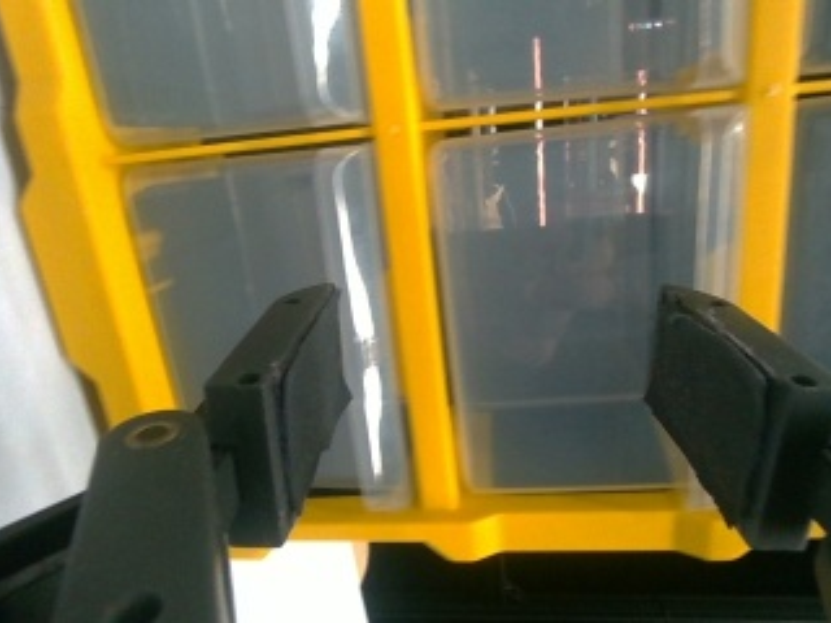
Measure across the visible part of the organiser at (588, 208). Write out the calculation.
True span ≈ 11.2 cm
Opposite edges: (585, 122), (615, 486)
Apparent span = √((615 − 585)² + (486 − 122)²) = 365 px
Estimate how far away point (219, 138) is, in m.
0.16
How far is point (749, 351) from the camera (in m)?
0.08
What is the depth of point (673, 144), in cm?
14.6
